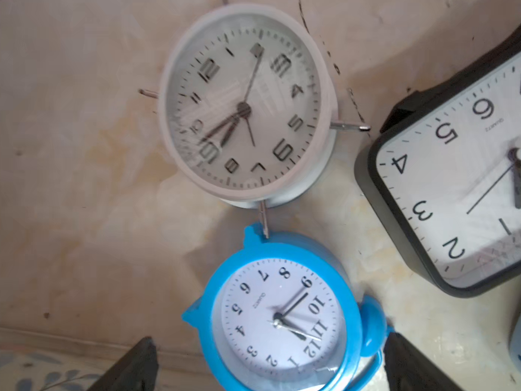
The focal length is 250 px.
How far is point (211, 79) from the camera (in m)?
0.156
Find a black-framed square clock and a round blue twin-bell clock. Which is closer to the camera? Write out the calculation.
Black-framed square clock: at (504, 153), depth ≈ 14.0 cm
Round blue twin-bell clock: at (285, 332), depth ≈ 17.0 cm
Depths: 14.0 < 17.0
Closer: black-framed square clock
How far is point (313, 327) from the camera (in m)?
0.165
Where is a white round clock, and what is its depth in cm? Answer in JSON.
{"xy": [247, 102], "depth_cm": 15.4}
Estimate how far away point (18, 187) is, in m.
0.240
